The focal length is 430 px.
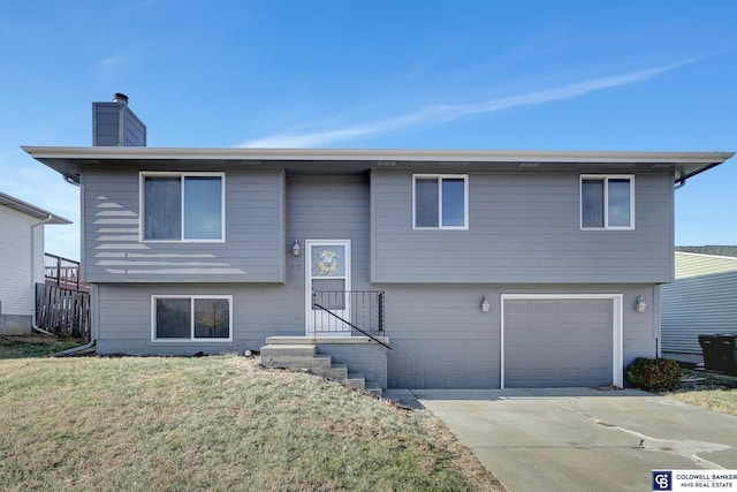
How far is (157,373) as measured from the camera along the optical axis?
259 inches

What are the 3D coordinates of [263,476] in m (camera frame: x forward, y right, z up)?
(4.04, -0.99, -2.17)

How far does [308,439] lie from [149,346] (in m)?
5.80

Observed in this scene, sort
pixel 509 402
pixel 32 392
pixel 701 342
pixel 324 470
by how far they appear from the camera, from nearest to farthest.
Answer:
1. pixel 324 470
2. pixel 32 392
3. pixel 509 402
4. pixel 701 342

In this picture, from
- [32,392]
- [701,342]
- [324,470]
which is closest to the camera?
[324,470]

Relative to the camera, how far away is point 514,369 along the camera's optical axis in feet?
30.6

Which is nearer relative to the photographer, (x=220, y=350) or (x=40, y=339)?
(x=220, y=350)

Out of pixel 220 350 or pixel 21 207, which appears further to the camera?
pixel 21 207

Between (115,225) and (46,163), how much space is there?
1785mm

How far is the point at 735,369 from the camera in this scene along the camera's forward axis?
10.5 meters

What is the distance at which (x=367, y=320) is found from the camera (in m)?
9.16

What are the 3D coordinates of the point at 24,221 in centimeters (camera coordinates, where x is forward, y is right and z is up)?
(1416, -1137, 80)

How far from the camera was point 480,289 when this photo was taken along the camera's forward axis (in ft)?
30.5

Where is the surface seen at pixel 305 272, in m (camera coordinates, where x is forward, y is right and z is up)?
(9.22, -1.35, -0.57)

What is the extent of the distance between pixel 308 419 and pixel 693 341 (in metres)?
14.4

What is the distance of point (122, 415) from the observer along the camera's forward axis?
16.7 feet

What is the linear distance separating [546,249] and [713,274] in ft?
27.9

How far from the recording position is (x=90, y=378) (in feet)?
20.6

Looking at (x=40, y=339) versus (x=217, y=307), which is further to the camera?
(x=40, y=339)

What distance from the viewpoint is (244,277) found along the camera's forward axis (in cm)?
872

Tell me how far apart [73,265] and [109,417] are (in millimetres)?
14072

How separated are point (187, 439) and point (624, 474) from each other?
15.6 ft

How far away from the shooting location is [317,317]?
30.0 feet
